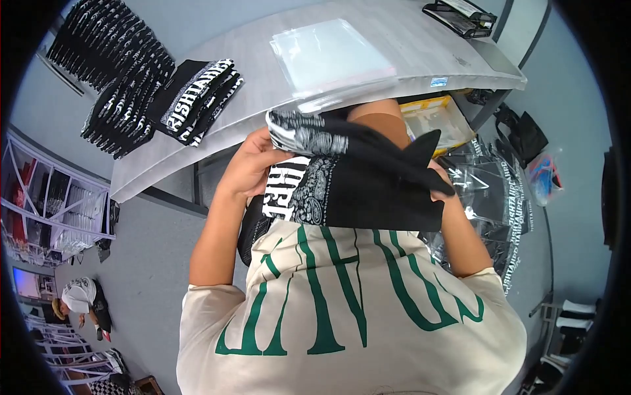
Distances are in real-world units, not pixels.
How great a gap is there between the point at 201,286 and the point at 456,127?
4.783ft

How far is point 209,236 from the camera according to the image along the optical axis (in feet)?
1.039

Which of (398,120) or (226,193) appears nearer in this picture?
(226,193)

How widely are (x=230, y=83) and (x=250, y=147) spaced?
28.2 centimetres

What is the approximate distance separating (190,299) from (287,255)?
0.201 meters

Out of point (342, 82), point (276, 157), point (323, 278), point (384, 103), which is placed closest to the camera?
point (323, 278)

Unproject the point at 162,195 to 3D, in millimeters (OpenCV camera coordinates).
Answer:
(-909, -17, 1003)

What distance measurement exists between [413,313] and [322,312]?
0.102 metres

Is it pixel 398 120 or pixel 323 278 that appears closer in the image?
pixel 323 278

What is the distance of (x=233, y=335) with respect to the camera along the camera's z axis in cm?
17.8

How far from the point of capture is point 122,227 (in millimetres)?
1135

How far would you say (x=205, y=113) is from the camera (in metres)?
0.416

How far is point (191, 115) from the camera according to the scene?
381mm

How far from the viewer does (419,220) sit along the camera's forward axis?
236 mm

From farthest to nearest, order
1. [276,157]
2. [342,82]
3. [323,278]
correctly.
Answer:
[342,82] > [276,157] > [323,278]

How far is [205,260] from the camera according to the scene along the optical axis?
1.055 ft

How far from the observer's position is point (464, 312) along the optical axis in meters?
0.155

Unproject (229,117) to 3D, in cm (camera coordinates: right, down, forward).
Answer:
(-20.2, -20.3, 45.4)

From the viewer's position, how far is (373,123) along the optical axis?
492mm

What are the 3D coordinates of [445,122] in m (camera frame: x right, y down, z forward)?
(0.859, -0.475, 1.000)

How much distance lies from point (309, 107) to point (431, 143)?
0.267 m

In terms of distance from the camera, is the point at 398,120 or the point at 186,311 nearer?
the point at 186,311

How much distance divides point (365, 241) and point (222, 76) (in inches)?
18.88
